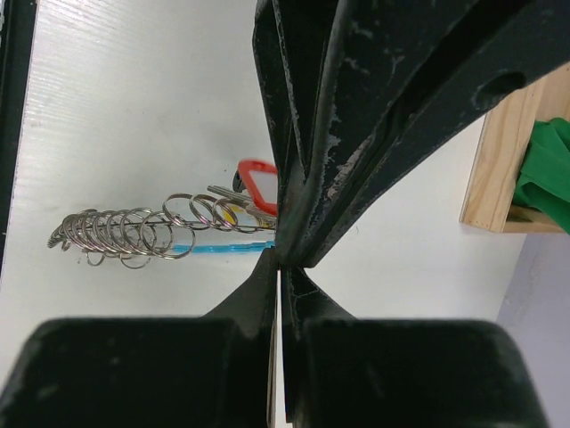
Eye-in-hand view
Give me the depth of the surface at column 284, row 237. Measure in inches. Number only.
4.3
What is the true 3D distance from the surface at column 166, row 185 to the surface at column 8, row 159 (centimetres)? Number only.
9.9
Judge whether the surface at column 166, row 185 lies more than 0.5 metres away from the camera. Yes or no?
no
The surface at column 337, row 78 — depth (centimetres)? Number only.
6.0
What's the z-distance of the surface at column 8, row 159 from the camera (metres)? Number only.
0.218
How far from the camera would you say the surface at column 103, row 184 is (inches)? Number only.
9.7
